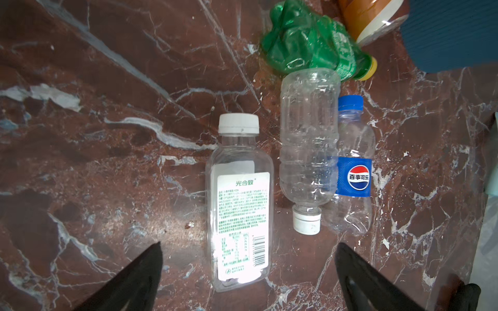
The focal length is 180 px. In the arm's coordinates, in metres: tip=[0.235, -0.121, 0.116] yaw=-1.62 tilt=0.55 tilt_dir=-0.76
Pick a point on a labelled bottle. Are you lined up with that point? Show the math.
Labelled bottle: pixel (240, 205)
Spot straight below the gripper: (217, 211)
Offset right in the image ≈ 0.022 m
Offset up in the image ≈ 0.002 m
Image right, in the arm's axes = (cos(yaw), sin(yaw)) = (cos(-1.62), sin(-1.62)) = (-0.049, -0.999)
Image up, in the arm's axes = (-sin(yaw), cos(yaw)) = (0.999, -0.049)
Move = offset right × image right + offset up × image up = 0.022 × (-0.049, -0.999) + 0.002 × (0.999, -0.049) = (0.001, -0.022) m
New position = tip + move = (0.235, -0.121) + (0.001, -0.022) = (0.236, -0.143) m
Distance to move = √(0.001² + (-0.022)²) = 0.022 m
Lined up (within 0.02 m)? 0.022 ≥ 0.02, so no
